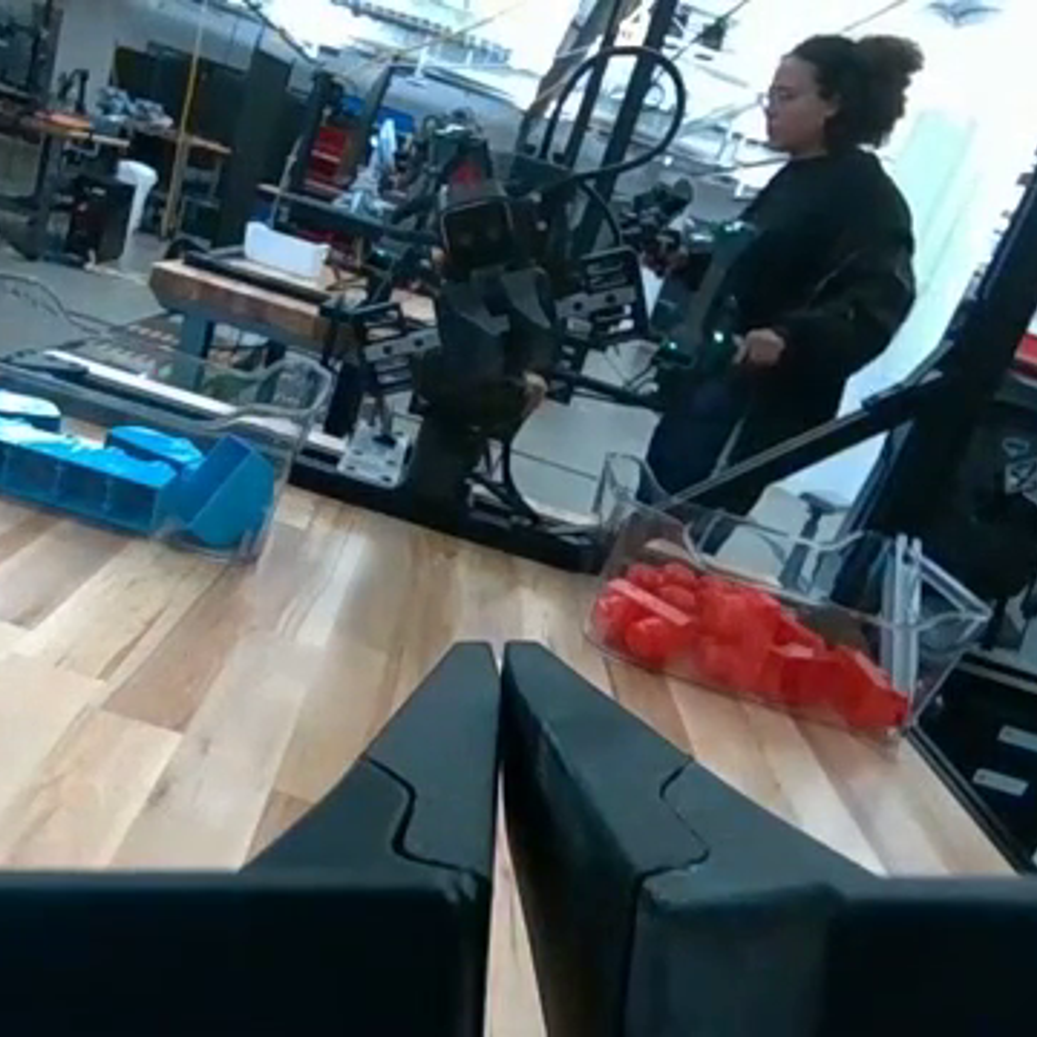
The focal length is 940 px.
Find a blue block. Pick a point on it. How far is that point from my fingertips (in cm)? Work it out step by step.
Where the fingertips would meet: at (504, 689), depth ≈ 11.0 cm
Blue block: at (217, 505), depth ≈ 58.8 cm
Forward = object depth - fingertip depth = 58.8 - 11.0 = 47.8 cm
Right of the fingertips ≈ -13.6 cm
Down from the fingertips ≈ -3.2 cm
Straight-line distance = √(forward² + right² + down²) = √(47.8² + (-13.6)² + (-3.2)²) = 49.8 cm
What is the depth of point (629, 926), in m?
0.06
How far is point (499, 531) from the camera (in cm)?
77.1
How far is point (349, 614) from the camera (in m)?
0.57
